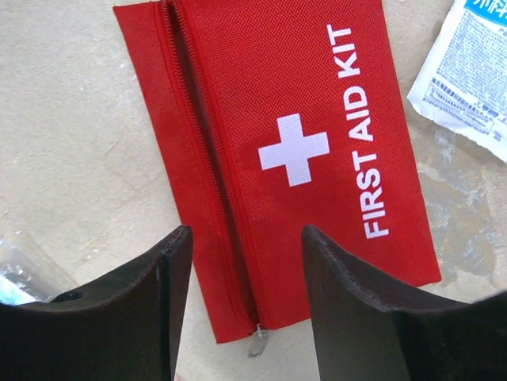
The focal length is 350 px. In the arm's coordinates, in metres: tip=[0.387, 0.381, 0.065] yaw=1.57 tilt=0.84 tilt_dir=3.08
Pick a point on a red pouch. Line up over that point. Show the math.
Red pouch: pixel (268, 81)
Going straight down, the gripper lands at: (243, 222)
Error right in the image ≈ 0.012 m
Error up in the image ≈ 0.070 m
Image right, in the arm's axes = (cos(yaw), sin(yaw)) = (cos(1.57), sin(1.57)) = (0.001, 1.000)
Image up, in the arm's axes = (-sin(yaw), cos(yaw)) = (-1.000, 0.001)
Move = error right × image right + error up × image up = 0.012 × (0.001, 1.000) + 0.070 × (-1.000, 0.001) = (-0.070, 0.012) m
New position = tip + move = (0.387, 0.381) + (-0.070, 0.012) = (0.317, 0.393) m
Length of the move = √((-0.070)² + 0.012²) = 0.071 m
Lined up before moving (within 0.02 m)? 0.071 ≥ 0.02, so no
